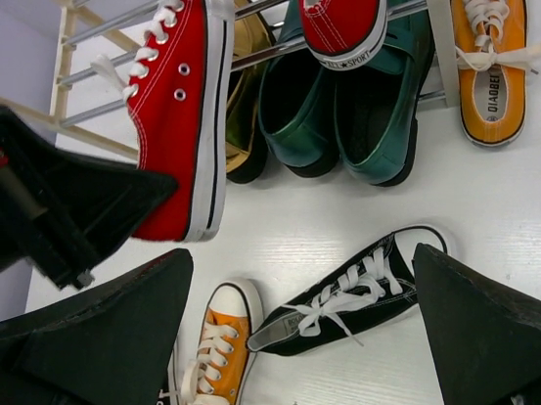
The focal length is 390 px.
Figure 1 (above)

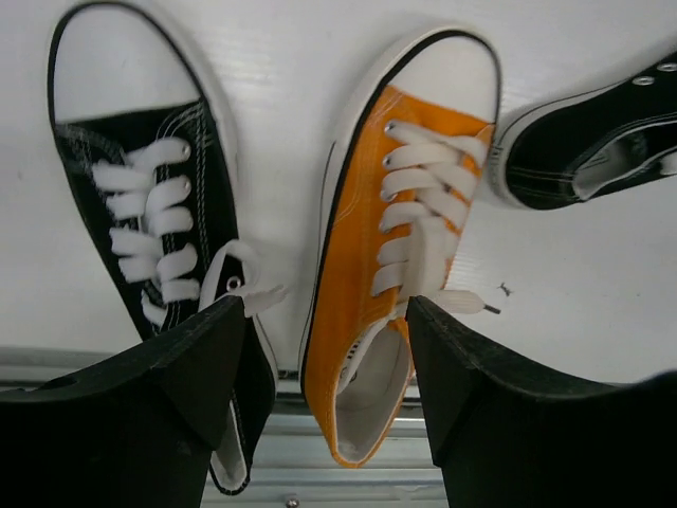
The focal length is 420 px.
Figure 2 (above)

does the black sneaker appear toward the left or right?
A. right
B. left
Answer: B. left
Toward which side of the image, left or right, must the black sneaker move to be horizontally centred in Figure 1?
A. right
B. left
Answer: B. left
